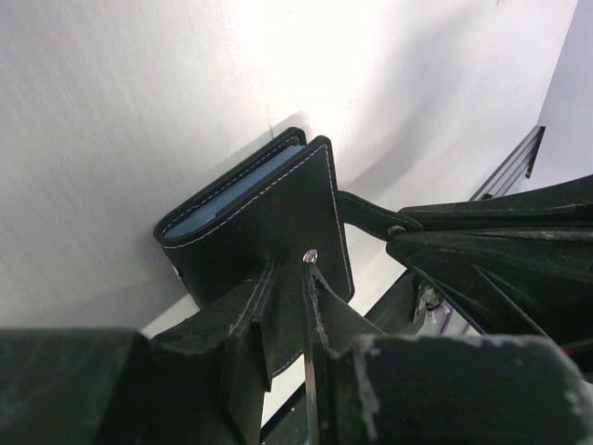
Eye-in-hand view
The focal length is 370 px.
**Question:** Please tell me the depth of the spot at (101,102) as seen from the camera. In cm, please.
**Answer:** approx. 9.6 cm

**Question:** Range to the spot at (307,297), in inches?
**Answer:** approx. 3.9 in

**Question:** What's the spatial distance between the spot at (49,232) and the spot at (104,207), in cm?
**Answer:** approx. 1.6 cm

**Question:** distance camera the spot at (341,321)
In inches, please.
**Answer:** approx. 3.2 in

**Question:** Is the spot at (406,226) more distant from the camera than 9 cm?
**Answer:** yes

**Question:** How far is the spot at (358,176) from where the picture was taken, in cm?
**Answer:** approx. 21.0 cm

